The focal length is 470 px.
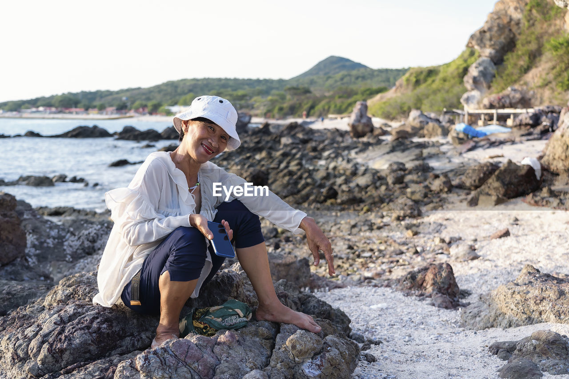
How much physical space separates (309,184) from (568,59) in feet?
68.9

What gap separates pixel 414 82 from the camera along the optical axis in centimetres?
5338

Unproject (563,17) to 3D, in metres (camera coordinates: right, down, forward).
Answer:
(16.62, -10.25, 27.75)

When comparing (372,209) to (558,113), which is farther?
(558,113)

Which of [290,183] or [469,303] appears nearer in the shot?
[469,303]

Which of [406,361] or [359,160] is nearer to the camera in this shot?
[406,361]

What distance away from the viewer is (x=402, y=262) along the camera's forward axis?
6.10 m

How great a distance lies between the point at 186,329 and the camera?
253 cm

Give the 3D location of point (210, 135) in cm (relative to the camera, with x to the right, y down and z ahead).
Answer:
(-42, -31, 269)

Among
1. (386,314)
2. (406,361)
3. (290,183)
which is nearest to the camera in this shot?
(406,361)

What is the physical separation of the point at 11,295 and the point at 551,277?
13.6ft

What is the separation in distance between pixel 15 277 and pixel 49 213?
7169mm

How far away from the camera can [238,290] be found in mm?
2965

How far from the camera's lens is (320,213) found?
10250 millimetres

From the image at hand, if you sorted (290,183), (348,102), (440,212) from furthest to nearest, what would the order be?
(348,102), (290,183), (440,212)

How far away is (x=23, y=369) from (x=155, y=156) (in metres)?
1.25

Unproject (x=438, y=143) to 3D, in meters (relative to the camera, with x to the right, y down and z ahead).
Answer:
(6.10, -1.81, 18.38)

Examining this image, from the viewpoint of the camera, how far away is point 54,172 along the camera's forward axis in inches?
950

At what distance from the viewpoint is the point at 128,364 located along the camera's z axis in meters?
2.11

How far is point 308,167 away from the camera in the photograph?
55.4ft

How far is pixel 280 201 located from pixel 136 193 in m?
0.89

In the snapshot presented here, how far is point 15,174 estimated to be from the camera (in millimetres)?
23219

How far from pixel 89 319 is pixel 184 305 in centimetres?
53
